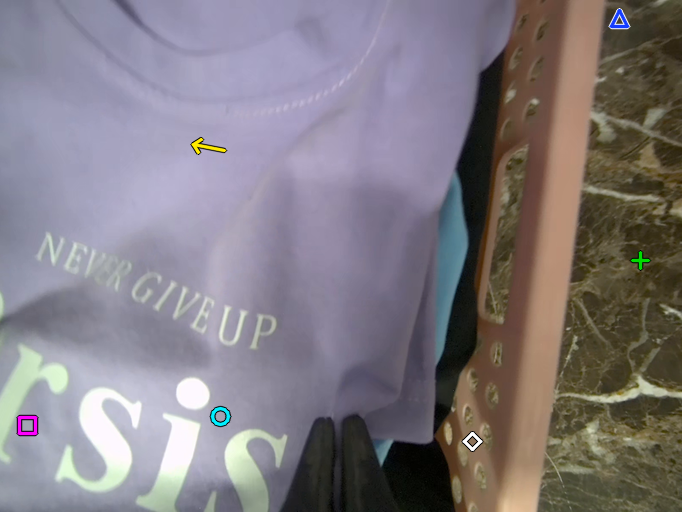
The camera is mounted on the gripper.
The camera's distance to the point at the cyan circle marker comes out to 4 inches.
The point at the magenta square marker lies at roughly 4 inches from the camera.
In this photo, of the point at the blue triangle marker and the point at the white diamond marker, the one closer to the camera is the point at the white diamond marker.
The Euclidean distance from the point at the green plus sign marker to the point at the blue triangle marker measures 5 inches.
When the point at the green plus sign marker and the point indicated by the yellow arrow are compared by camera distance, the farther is the point at the green plus sign marker.
